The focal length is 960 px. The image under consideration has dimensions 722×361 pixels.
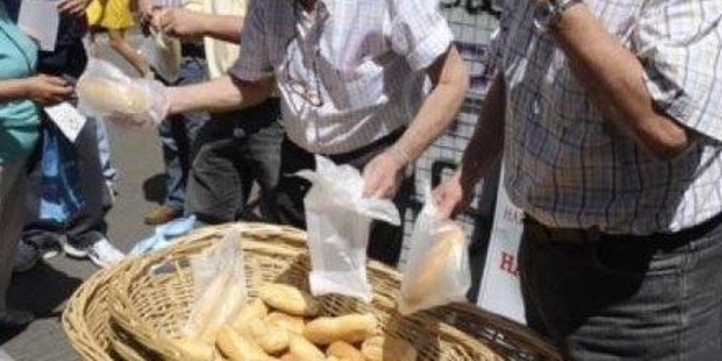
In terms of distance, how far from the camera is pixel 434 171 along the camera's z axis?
138 inches

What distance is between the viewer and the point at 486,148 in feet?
6.74

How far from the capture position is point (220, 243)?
1888 millimetres

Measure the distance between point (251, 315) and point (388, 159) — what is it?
495 millimetres

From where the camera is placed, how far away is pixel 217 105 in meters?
2.60

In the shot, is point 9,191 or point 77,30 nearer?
point 9,191

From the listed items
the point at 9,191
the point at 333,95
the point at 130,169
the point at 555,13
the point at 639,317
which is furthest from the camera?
the point at 130,169

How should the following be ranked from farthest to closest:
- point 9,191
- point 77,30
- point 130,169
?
point 130,169
point 77,30
point 9,191

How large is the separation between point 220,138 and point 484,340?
2.26 meters

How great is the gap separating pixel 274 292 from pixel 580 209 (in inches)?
23.9

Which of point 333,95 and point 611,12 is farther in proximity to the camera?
point 333,95

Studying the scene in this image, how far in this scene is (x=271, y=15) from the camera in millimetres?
2536

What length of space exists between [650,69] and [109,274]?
3.46ft

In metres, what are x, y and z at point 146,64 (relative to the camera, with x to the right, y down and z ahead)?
(-1.11, -0.60, 5.00)

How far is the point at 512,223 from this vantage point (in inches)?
126

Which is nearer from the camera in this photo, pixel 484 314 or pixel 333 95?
pixel 484 314

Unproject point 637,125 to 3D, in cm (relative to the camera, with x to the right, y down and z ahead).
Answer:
(41, -8, 143)

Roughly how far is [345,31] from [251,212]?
2.46 meters

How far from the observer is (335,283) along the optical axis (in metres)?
1.77

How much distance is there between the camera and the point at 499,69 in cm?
198

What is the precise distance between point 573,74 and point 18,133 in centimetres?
246

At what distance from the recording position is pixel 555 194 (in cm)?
172

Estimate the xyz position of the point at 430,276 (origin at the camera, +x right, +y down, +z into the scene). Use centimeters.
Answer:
(12, 16, 164)
